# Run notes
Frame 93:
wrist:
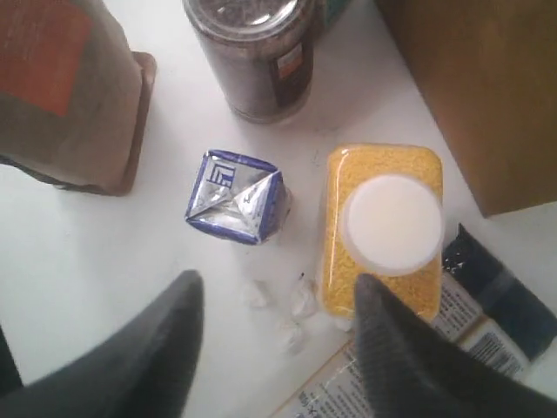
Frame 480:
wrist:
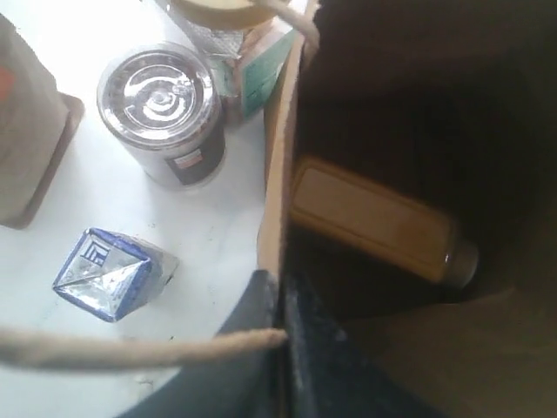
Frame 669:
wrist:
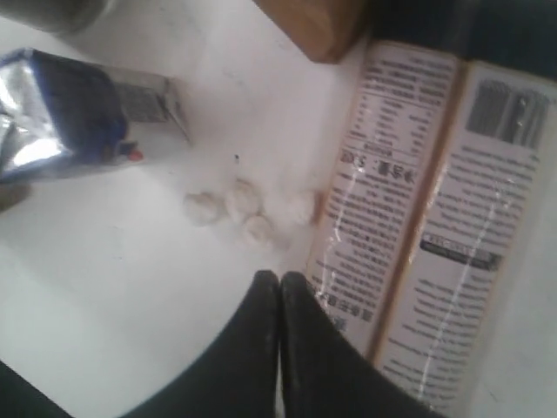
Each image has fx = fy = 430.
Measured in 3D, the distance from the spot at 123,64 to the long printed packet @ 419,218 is 196 mm.
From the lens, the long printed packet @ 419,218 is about 201 mm away.
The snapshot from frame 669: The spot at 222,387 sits 66 mm from the camera.
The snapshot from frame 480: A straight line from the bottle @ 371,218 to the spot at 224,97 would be 139 mm long.
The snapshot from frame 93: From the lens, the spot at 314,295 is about 319 mm away.
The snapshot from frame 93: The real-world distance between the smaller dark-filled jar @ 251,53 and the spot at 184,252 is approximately 165 mm.
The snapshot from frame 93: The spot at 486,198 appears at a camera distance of 303 mm.
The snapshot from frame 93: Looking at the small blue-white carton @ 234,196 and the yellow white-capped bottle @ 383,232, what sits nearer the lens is the yellow white-capped bottle.
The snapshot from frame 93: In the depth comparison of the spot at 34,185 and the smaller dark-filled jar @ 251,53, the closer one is the smaller dark-filled jar @ 251,53.
